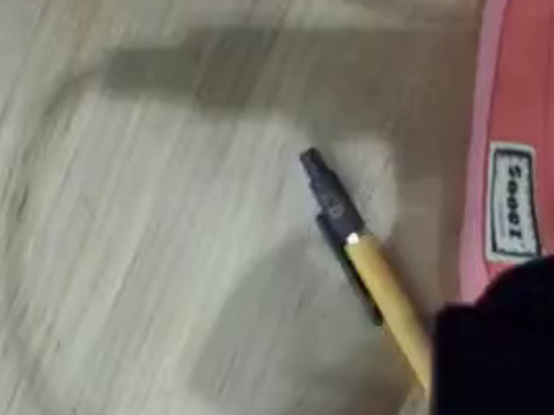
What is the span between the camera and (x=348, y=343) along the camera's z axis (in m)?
0.26

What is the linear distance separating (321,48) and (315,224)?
6.0cm

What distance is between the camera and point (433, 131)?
255mm

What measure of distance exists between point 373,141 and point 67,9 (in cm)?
11.0

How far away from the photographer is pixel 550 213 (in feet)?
0.67

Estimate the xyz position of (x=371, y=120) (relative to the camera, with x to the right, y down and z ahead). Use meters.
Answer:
(0.032, -0.030, 0.257)

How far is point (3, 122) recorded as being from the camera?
27.2 cm

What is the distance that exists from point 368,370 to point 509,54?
12.0 centimetres

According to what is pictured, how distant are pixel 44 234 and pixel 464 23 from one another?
0.16 meters

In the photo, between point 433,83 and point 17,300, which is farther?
point 17,300

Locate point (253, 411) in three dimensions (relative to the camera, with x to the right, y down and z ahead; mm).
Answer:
(-8, 72, 269)

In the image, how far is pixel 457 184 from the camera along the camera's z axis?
25.5 centimetres

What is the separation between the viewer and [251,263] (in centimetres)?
26.5

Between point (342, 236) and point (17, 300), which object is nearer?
point (342, 236)

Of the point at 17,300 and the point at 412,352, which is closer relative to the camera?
the point at 412,352

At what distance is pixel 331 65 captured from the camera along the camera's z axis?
10.15 inches

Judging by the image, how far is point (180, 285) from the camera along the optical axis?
269 millimetres

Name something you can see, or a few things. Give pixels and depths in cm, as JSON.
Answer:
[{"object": "yellow pen", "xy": [373, 275], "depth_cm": 25.2}]
